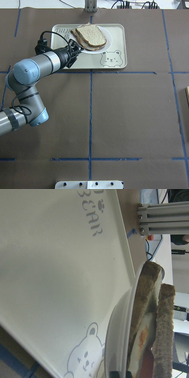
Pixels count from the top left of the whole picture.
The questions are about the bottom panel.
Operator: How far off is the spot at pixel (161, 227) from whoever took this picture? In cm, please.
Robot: 41.5 cm
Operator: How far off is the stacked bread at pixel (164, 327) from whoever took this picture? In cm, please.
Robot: 16.2 cm
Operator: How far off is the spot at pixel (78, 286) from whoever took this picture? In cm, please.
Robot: 27.6 cm
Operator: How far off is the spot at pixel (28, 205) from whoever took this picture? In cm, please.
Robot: 19.3 cm
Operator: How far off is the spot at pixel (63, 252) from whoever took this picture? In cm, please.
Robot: 24.3 cm
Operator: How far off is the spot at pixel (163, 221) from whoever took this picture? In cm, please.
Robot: 40.5 cm
